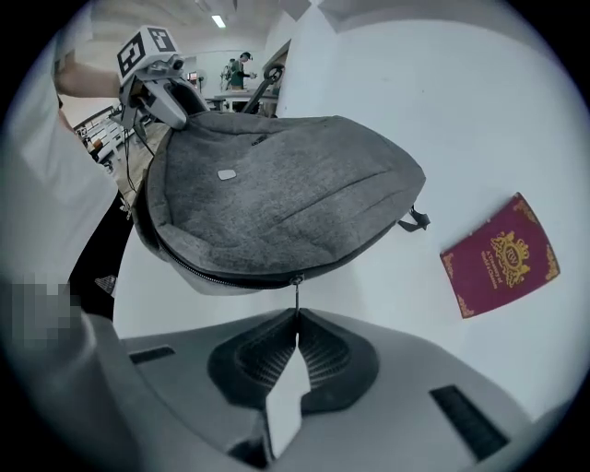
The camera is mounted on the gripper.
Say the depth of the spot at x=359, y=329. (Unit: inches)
From where the picture was taken, the spot at x=359, y=329 is about 2.6 in away.
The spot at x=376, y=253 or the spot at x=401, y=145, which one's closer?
Weighing the spot at x=401, y=145 against the spot at x=376, y=253 for camera distance, the nearer is the spot at x=376, y=253.
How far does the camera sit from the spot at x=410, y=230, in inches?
The depth of the spot at x=410, y=230 is 9.2 in.
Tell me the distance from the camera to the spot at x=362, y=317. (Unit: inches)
The depth of the spot at x=362, y=317 is 6.4 in.
